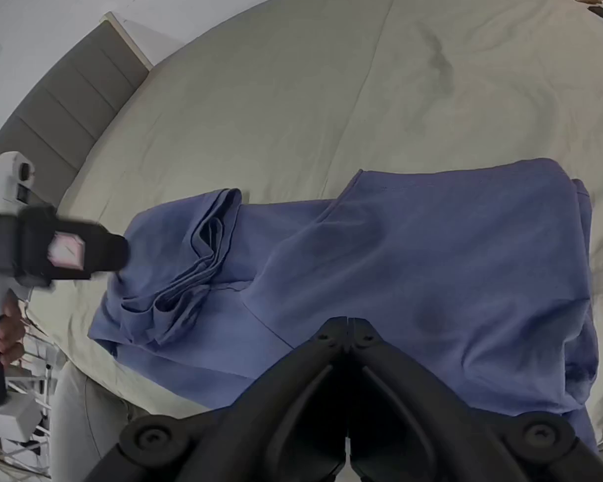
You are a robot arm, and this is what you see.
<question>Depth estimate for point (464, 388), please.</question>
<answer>approx. 5.0 inches</answer>
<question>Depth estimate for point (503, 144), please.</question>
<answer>approx. 7.2 inches</answer>
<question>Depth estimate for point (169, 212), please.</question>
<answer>approx. 11.9 inches</answer>
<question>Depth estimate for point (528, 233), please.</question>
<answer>approx. 5.3 inches</answer>
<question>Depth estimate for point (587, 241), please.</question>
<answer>approx. 4.4 inches</answer>
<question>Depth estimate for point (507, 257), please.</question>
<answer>approx. 5.4 inches</answer>
